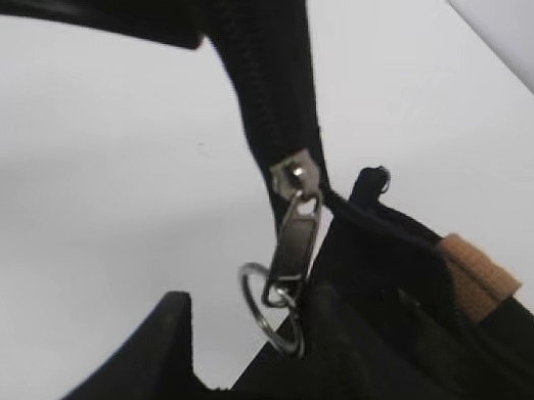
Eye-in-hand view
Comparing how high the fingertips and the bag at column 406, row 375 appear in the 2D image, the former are higher.
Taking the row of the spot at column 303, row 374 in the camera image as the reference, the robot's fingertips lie above it.
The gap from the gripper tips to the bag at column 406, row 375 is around 0.05 metres.
